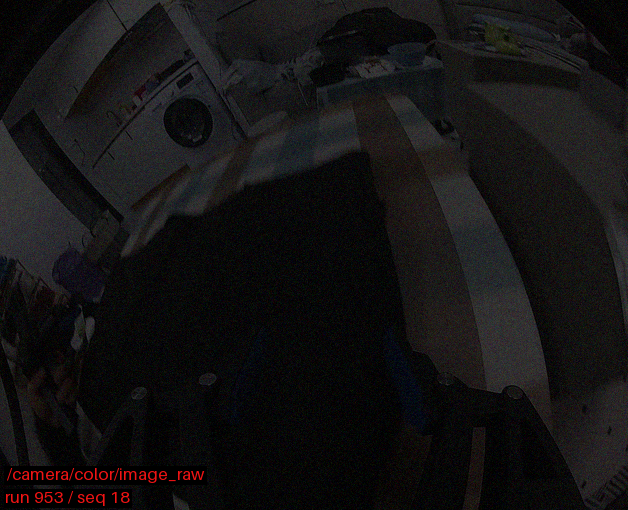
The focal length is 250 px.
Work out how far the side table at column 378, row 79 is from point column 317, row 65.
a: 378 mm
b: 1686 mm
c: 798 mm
c: 798 mm
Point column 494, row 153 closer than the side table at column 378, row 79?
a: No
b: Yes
b: Yes
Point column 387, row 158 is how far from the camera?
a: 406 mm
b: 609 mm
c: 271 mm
c: 271 mm
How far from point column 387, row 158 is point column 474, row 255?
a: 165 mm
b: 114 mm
a: 165 mm
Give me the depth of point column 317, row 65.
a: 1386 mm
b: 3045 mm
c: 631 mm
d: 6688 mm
a: 1386 mm
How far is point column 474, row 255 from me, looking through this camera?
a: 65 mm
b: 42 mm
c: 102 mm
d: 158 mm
d: 158 mm
